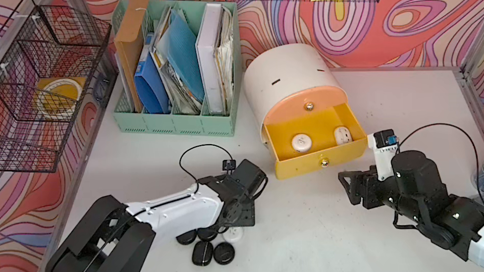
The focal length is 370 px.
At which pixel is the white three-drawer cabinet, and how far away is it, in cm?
(272, 73), 92.6 cm
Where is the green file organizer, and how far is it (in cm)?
(227, 125), 101.7 cm
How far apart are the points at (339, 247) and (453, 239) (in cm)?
35.7
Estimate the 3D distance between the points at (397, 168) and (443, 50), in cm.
76.1
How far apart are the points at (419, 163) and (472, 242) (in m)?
0.133
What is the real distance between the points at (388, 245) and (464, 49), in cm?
70.4
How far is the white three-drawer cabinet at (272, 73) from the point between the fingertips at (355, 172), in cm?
31.1
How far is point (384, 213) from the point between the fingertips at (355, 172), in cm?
12.3
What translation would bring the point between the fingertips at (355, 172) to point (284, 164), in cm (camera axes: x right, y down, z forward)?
-15.6, -1.7, 0.2
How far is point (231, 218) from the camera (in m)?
0.682
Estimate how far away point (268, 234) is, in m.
0.888
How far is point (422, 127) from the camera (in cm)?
69.2
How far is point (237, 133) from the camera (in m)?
1.067
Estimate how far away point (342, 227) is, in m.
0.901
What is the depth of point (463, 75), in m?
1.249
